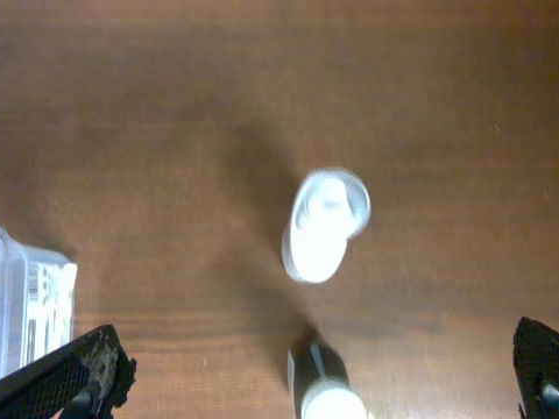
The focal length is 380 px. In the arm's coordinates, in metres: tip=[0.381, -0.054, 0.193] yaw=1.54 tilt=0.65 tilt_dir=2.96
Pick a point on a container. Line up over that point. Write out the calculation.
Container: pixel (5, 281)
Where the gripper would land: (273, 309)
Offset right in the image ≈ -0.137 m
Offset up in the image ≈ 0.018 m
Image right, in the arm's axes = (cos(yaw), sin(yaw)) = (cos(1.54), sin(1.54)) = (0.031, 1.000)
Image up, in the arm's axes = (-sin(yaw), cos(yaw)) = (-1.000, 0.031)
Move = offset right × image right + offset up × image up = -0.137 × (0.031, 1.000) + 0.018 × (-1.000, 0.031) = (-0.022, -0.136) m
Target = tip + move = (0.381, -0.054) + (-0.022, -0.136) = (0.359, -0.190) m
Length of the move = √((-0.022)² + (-0.136)²) = 0.138 m
Lined up to begin with (within 0.02 m)? 0.138 ≥ 0.02, so no
